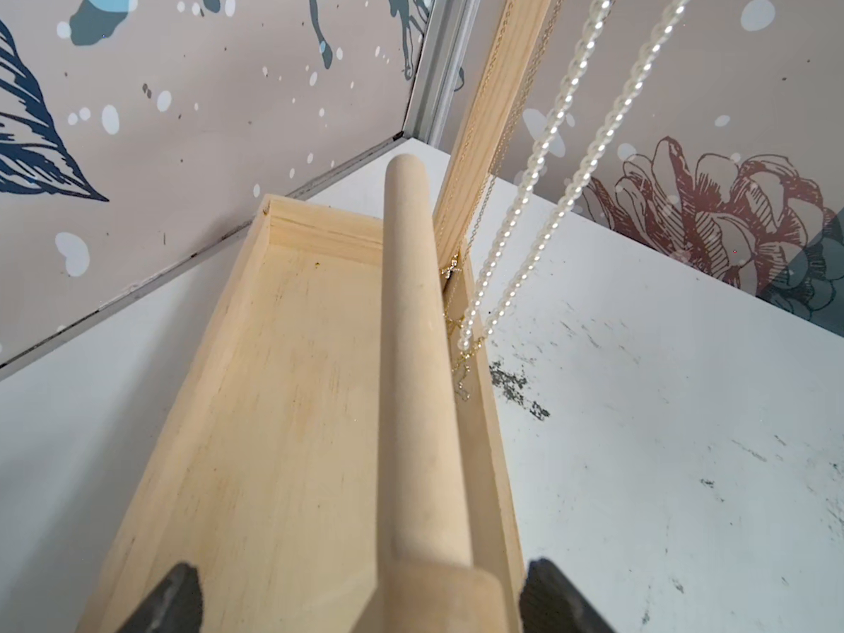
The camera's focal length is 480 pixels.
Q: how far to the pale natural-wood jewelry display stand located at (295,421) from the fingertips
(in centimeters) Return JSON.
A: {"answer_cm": 16.3}
